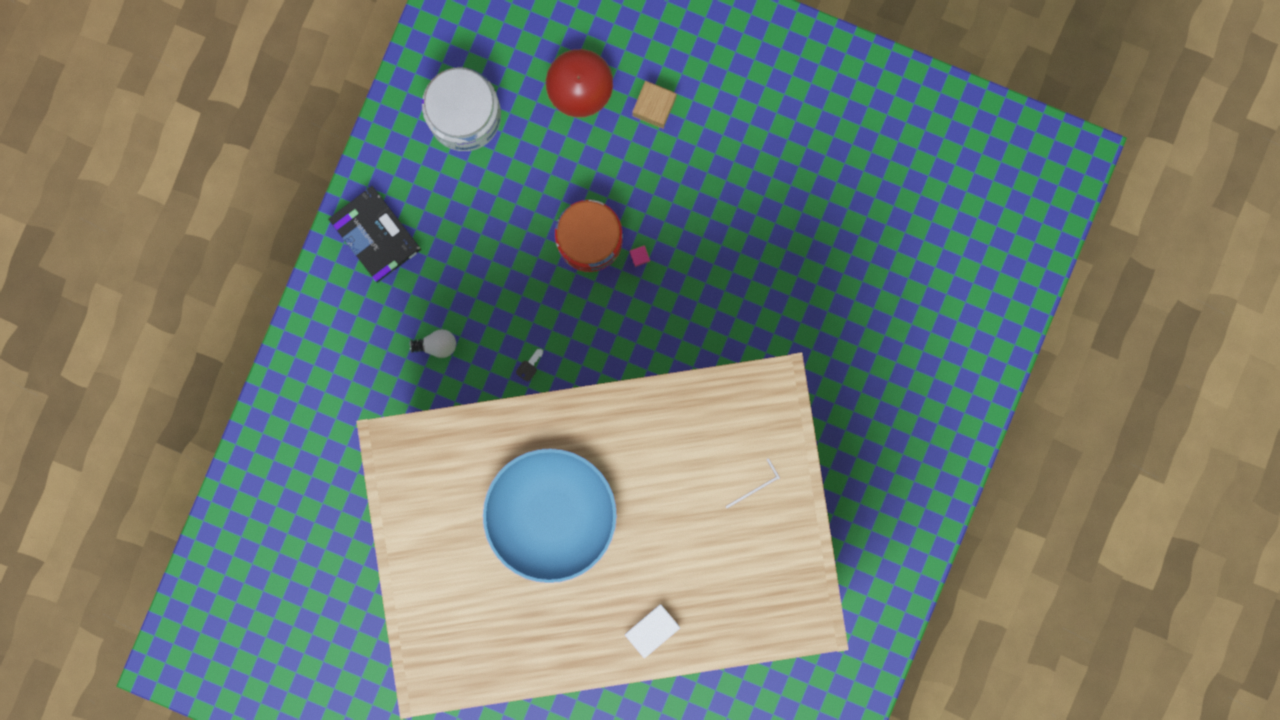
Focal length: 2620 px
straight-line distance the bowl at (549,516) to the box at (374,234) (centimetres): 67
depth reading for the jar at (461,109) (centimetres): 301
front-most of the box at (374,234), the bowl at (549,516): bowl
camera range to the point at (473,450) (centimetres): 253
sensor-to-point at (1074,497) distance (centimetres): 390
